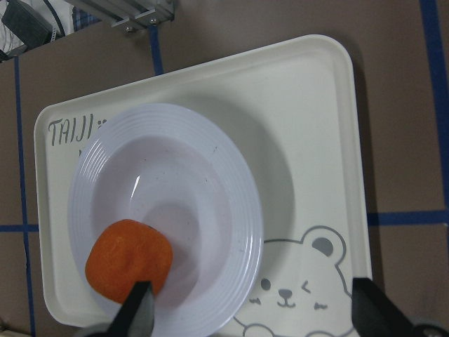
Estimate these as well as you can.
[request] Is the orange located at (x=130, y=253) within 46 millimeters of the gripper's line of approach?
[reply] No.
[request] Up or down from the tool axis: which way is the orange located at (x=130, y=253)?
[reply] Down.
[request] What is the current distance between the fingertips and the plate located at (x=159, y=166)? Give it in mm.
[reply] 204 millimeters.
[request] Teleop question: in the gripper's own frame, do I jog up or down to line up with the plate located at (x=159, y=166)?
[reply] Up.
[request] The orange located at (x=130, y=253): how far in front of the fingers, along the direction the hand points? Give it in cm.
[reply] 11.5 centimeters.
